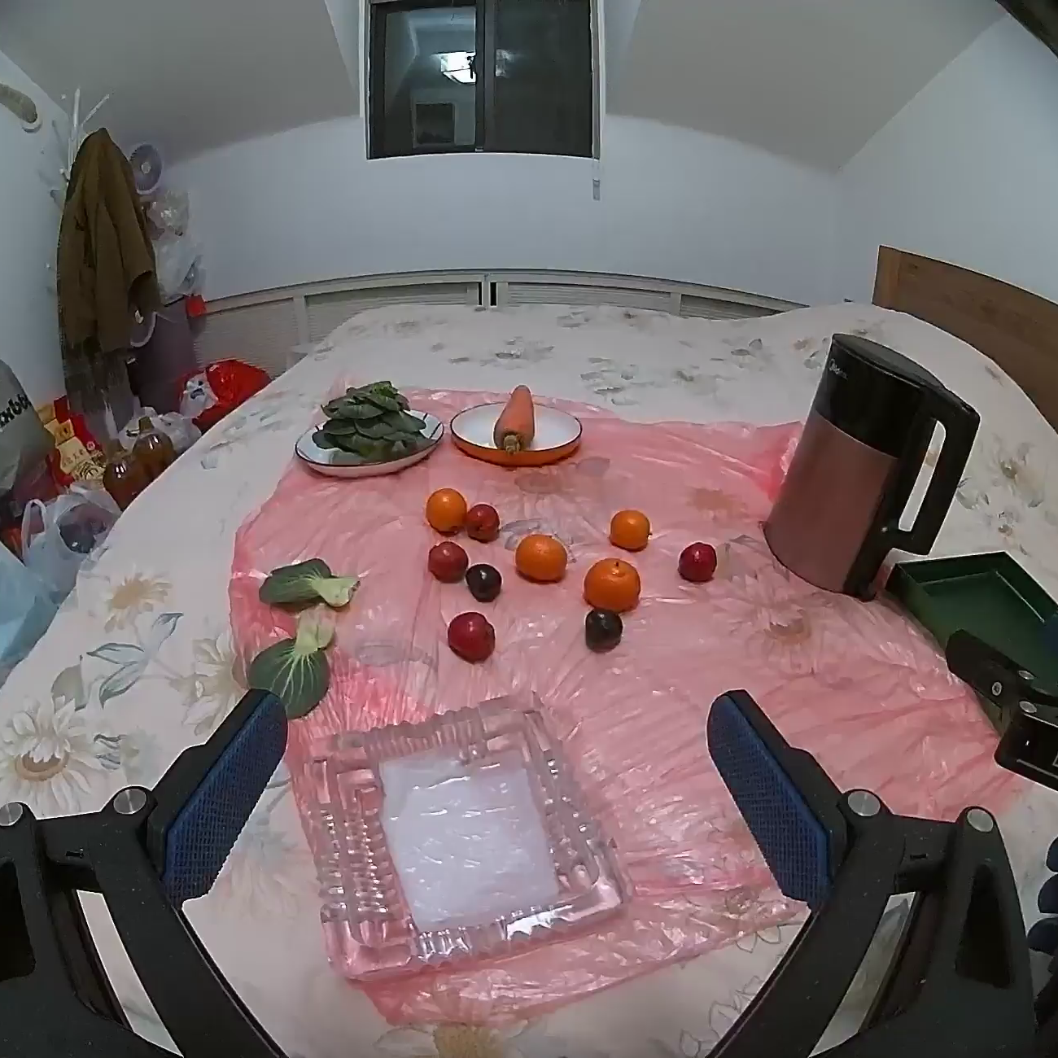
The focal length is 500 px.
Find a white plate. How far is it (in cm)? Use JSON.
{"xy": [320, 461], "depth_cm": 56.4}
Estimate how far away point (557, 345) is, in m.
1.06
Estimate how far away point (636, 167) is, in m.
1.52
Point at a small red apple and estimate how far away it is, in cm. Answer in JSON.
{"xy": [700, 556], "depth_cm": 40.7}
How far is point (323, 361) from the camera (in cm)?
99.7
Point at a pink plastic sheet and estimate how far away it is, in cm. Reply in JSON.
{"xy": [845, 674], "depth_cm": 31.2}
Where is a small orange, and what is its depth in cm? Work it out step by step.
Pixel: (609, 582)
Edge pixels: (584, 579), (640, 589)
Apparent span = sqrt((640 - 584)^2 + (589 - 579)^2) = 57 px
True span ≈ 4.4 cm
Distance = focal length * true span / apparent span = 500 * 4.4 / 57 = 38.6 cm
